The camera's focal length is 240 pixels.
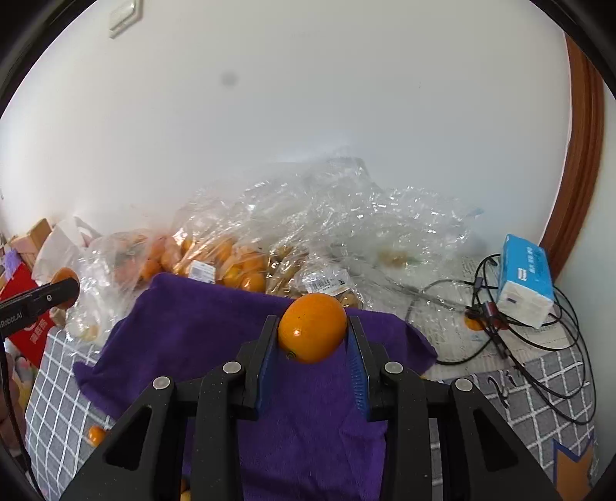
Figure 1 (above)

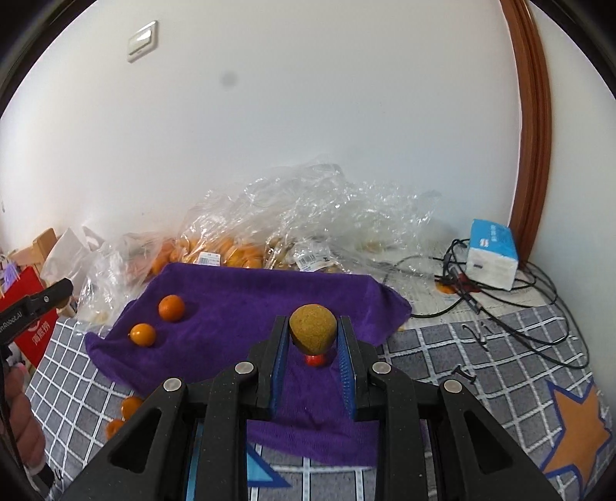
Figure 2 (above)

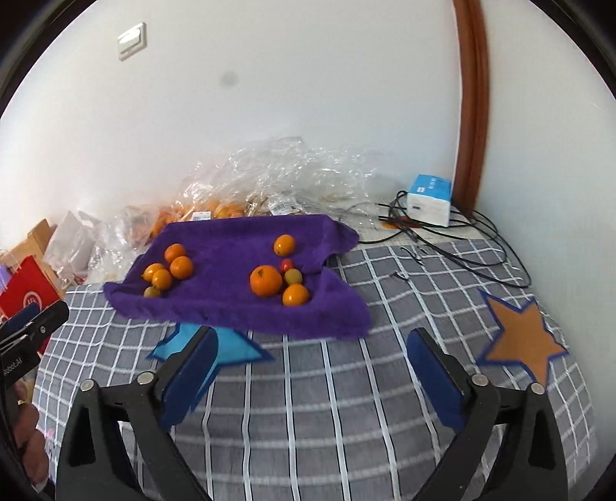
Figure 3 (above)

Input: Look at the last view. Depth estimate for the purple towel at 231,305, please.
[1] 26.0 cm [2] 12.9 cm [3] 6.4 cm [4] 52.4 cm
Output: 1
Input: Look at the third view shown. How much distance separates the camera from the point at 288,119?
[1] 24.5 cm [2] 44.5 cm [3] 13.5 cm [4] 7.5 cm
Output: 2
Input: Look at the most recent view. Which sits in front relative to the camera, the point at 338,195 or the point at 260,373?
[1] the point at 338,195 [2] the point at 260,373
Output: 2
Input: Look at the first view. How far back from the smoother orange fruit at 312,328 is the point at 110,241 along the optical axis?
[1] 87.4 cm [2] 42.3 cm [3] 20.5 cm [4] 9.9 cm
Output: 3
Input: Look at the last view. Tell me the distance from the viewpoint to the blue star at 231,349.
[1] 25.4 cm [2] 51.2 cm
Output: 1
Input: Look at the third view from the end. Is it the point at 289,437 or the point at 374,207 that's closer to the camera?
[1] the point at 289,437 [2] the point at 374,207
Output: 1
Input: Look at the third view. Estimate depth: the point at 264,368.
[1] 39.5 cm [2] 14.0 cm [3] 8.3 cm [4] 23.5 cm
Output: 4
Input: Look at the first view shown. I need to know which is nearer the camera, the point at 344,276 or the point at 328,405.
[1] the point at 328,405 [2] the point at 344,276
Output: 1
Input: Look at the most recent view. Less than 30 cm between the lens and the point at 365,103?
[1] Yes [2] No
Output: 2
